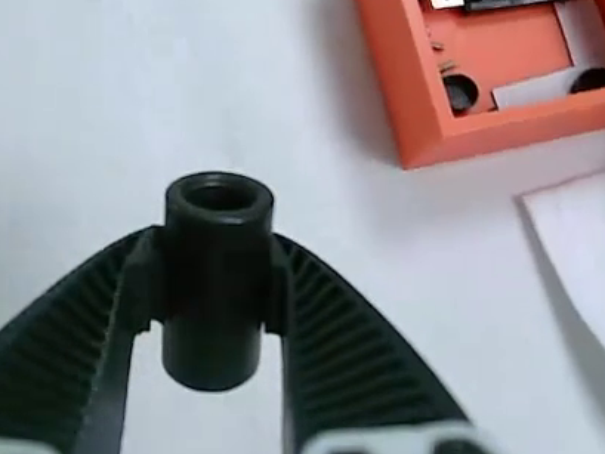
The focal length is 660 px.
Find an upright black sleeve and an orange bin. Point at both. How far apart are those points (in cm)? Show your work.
Upright black sleeve: pixel (215, 296), depth ≈ 13.1 cm
Orange bin: pixel (400, 39), depth ≈ 23.8 cm
Difference in the image plane ≈ 9.4 cm
Depth difference = 23.8 - 13.1 = 10.7 cm
Straight-line distance = sqrt(difference in the image plane^2 + depth difference^2) = sqrt(9.4^2 + 10.7^2) = 14.2 cm
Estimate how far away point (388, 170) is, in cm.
26.2
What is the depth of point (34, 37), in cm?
27.9
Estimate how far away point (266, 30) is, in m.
0.28
